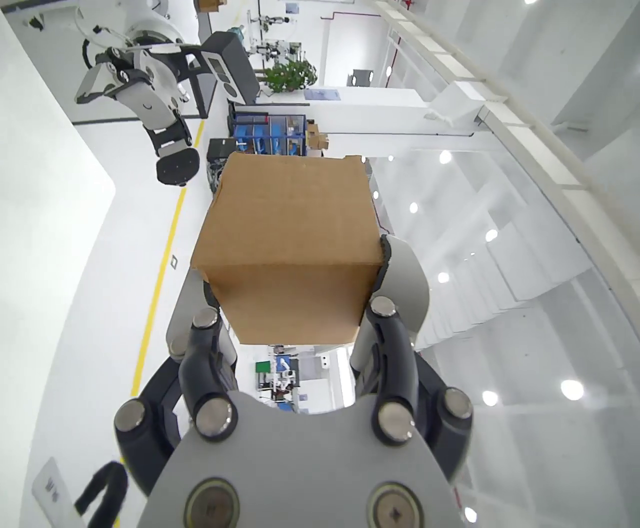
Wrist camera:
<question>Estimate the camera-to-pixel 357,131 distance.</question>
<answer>15.7 feet.</answer>
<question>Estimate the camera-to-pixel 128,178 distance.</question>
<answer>5.7 feet.</answer>
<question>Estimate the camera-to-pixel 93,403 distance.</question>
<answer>4.4 feet.</answer>
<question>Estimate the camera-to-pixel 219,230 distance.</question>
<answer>0.3 feet.</answer>
